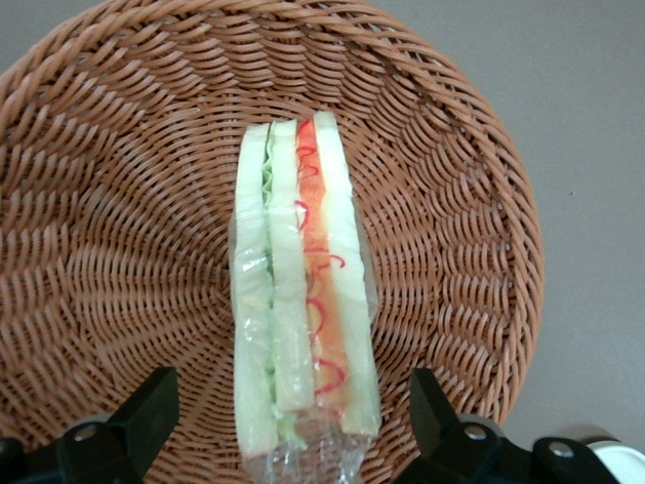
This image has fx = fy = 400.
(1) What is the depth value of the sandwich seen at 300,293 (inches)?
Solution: 5.6 in
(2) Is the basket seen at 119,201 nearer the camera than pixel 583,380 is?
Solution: yep
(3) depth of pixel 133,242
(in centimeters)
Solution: 22.6 cm
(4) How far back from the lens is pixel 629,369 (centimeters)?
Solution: 26.7 cm
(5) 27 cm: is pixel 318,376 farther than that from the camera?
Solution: nope
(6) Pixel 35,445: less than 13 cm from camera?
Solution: nope
